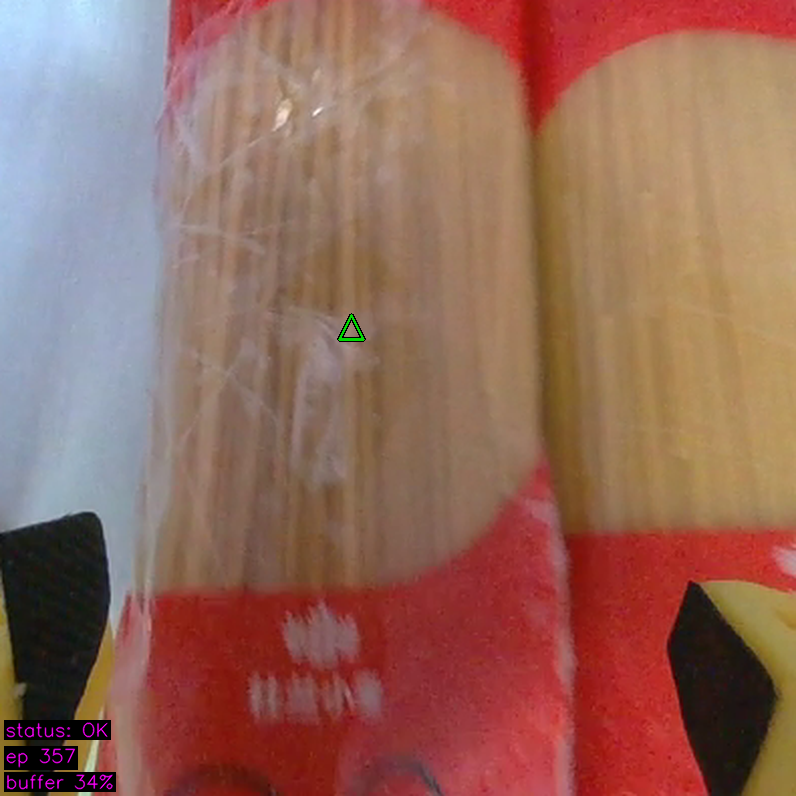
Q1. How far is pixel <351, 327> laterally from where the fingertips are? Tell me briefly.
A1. I'd say 0.8 centimeters left.

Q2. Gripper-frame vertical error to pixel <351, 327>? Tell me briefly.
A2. 0.7 centimeters up in the wrist view.

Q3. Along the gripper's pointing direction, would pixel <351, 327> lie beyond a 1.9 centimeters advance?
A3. Yes

